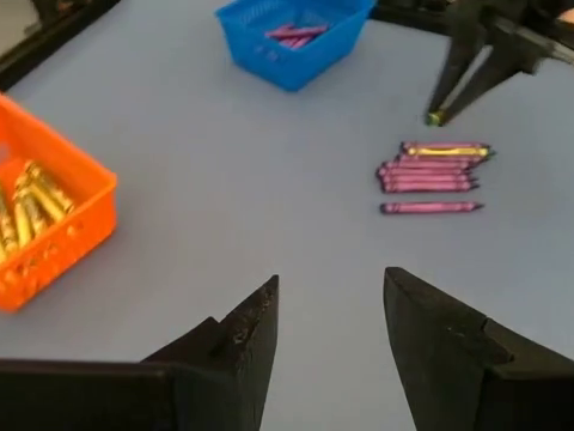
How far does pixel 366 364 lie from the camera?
25.2 cm

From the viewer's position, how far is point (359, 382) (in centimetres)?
24.5

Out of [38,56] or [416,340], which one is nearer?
[416,340]

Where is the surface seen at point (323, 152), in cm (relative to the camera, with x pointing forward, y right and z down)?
(36.7, 3.4, -5.9)

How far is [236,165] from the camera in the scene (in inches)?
13.77

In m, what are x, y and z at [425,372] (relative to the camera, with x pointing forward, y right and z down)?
(0.077, 0.028, 0.032)

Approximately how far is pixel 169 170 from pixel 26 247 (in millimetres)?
139

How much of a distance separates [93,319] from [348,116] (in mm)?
295

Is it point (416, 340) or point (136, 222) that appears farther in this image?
point (136, 222)

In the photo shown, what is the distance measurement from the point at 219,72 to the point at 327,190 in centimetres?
19.9

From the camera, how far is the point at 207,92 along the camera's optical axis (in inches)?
16.12

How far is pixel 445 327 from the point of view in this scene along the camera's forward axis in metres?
0.069

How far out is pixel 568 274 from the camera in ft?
0.997

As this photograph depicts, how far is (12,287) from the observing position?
23.7 cm

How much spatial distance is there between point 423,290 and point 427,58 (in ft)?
1.525

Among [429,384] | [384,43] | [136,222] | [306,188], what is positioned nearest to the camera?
[429,384]

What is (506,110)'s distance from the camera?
42.3 centimetres

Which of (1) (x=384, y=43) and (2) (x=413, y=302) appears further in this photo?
(1) (x=384, y=43)

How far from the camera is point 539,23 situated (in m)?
0.261

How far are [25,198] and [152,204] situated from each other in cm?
9.5

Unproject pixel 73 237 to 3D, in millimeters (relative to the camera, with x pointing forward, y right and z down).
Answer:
(256, -142, 15)

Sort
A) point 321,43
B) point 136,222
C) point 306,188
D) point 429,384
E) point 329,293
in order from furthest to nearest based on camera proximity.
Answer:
point 321,43 > point 306,188 > point 136,222 > point 329,293 > point 429,384

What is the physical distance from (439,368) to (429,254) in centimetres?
25.0
